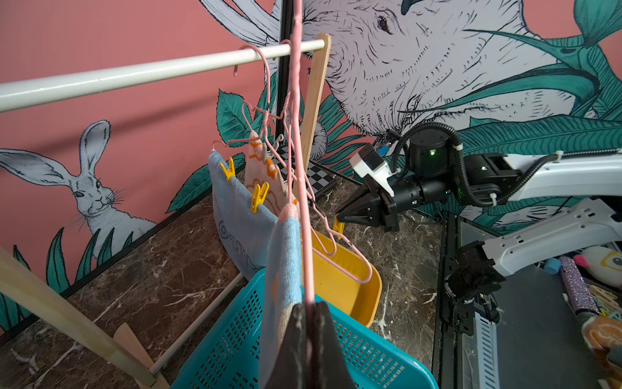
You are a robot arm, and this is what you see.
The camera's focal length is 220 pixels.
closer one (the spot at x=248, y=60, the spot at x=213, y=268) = spot at x=248, y=60
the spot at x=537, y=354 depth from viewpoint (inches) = 20
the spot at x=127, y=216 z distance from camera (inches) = 21
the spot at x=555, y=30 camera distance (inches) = 19
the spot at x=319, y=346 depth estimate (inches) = 3
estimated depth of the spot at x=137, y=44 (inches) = 17
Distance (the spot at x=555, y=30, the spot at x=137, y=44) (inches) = 36
